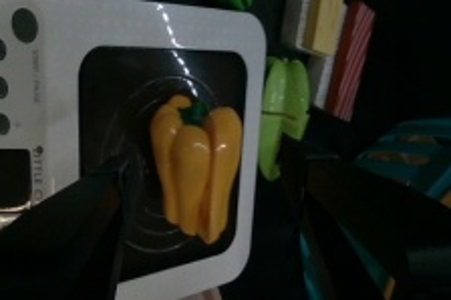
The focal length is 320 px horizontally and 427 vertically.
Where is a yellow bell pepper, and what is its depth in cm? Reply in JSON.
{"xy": [198, 152], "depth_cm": 16.9}
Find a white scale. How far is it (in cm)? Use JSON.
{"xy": [57, 83], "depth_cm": 16.4}
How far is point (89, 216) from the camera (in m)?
0.09
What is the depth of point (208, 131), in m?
0.17
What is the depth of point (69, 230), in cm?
8.1
